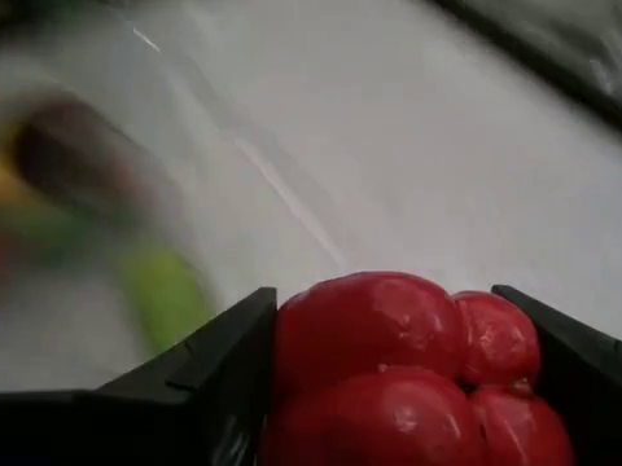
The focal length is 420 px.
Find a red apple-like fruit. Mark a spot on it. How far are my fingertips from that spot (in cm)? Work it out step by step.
Where the fingertips would meet: pixel (382, 308), depth ≈ 10.9 cm
Red apple-like fruit: pixel (373, 321), depth ≈ 7.6 cm
Ahead = object depth − fingertip depth = 7.6 − 10.9 = -3.3 cm
Right of the fingertips ≈ -0.5 cm
Down from the fingertips ≈ -0.3 cm
Distance = √(ahead² + right² + down²) = √((-3.3)² + (-0.5)² + (-0.3)²) = 3.4 cm
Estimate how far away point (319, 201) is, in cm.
32.5
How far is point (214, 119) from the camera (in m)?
0.378
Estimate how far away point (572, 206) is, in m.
0.307
